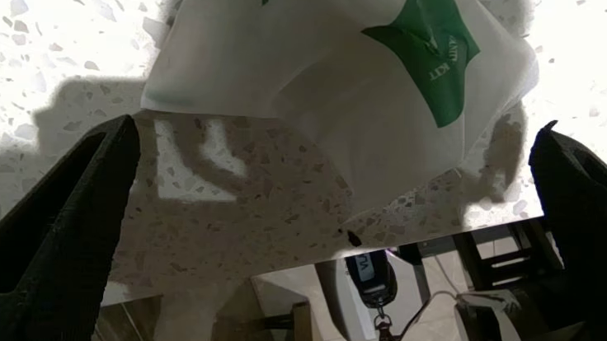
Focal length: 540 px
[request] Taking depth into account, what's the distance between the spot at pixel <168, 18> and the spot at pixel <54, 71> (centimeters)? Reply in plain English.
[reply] Going straight from the spot at pixel <168, 18> to the spot at pixel <54, 71> covers 3.3 cm.
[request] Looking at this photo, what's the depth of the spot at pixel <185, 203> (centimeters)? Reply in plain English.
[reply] Measured from the camera, the spot at pixel <185, 203> is 15.7 cm away.
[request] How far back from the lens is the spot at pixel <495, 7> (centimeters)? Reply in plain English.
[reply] The z-distance from the camera to the spot at pixel <495, 7> is 13.2 cm.
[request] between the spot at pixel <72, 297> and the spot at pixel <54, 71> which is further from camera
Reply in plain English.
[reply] Of the two, the spot at pixel <72, 297> and the spot at pixel <54, 71>, the farther is the spot at pixel <54, 71>.
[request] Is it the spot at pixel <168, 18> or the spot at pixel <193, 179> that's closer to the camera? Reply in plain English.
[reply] Comparing the spot at pixel <168, 18> and the spot at pixel <193, 179>, the smaller distance from the camera belongs to the spot at pixel <168, 18>.
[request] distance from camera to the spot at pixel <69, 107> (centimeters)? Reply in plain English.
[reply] From where the picture was taken, the spot at pixel <69, 107> is about 14.0 cm away.
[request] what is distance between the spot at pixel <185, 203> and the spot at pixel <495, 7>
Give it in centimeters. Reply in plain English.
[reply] Taking depth into account, the spot at pixel <185, 203> and the spot at pixel <495, 7> are 9.9 cm apart.
